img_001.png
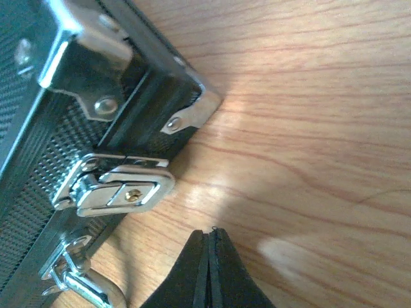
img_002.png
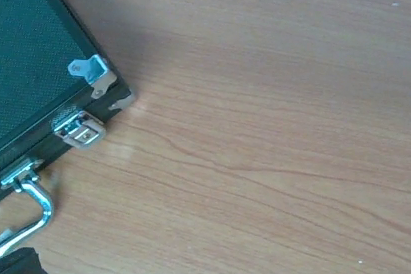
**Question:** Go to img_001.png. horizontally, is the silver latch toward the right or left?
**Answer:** left

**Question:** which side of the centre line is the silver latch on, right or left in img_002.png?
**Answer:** left

